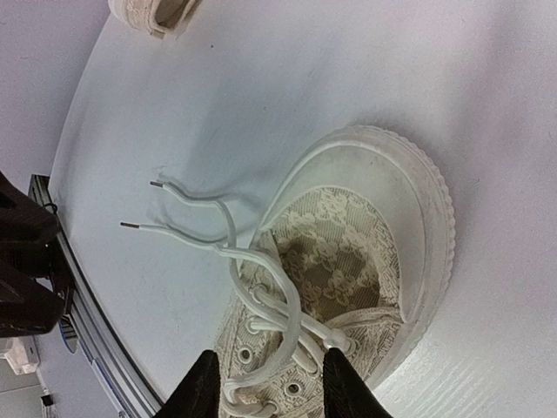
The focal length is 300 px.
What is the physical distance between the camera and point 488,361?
11.6 centimetres

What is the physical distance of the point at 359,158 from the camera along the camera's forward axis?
0.367ft

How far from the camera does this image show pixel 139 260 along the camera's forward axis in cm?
27.6

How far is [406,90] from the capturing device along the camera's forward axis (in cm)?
14.9

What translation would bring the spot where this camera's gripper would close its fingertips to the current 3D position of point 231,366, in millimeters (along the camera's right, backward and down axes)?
(-22, -38, 25)

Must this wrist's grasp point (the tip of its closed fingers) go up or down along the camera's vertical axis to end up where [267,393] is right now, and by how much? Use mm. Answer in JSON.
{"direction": "down", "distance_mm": 33}

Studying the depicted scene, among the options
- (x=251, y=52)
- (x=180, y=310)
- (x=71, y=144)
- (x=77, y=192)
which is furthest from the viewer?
(x=71, y=144)

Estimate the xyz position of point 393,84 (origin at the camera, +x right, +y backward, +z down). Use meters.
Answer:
(0.070, -0.153, -0.072)

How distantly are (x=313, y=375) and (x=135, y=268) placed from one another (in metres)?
0.230

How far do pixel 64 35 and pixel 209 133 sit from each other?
0.414m

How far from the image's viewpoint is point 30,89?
0.378 m

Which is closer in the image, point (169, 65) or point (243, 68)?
point (243, 68)

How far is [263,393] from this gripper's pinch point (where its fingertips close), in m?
0.043

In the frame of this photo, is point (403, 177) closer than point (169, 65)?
Yes

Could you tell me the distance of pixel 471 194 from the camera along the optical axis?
0.130 metres

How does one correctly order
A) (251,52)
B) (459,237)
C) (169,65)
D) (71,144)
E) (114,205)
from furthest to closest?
(71,144)
(114,205)
(169,65)
(251,52)
(459,237)

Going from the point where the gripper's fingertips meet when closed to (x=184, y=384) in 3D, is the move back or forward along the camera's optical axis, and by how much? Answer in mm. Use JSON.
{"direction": "back", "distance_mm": 24}

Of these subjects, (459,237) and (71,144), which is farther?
(71,144)

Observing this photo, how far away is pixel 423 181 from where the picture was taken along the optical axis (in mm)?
104

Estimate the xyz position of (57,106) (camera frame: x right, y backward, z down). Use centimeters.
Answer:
(-39.8, -43.7, -19.1)

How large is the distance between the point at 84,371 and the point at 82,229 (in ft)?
0.734

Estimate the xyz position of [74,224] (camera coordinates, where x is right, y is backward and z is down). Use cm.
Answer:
(-29.8, -38.5, 2.2)

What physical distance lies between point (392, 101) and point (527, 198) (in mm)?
92

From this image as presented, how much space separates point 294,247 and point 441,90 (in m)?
0.118

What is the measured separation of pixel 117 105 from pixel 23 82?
0.259 m

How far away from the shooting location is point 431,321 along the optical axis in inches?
5.14

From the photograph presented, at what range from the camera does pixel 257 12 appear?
0.693ft
